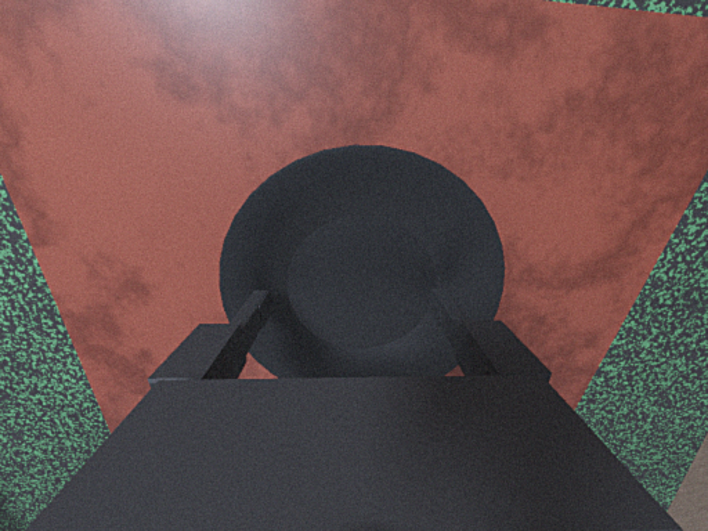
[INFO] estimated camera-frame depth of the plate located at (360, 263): 177 millimeters
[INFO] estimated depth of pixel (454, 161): 157 millimeters
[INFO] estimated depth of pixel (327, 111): 146 millimeters
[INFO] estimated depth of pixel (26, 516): 297 millimeters
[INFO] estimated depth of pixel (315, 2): 128 millimeters
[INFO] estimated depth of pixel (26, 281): 185 millimeters
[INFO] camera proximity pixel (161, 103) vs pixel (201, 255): pixel (161, 103)
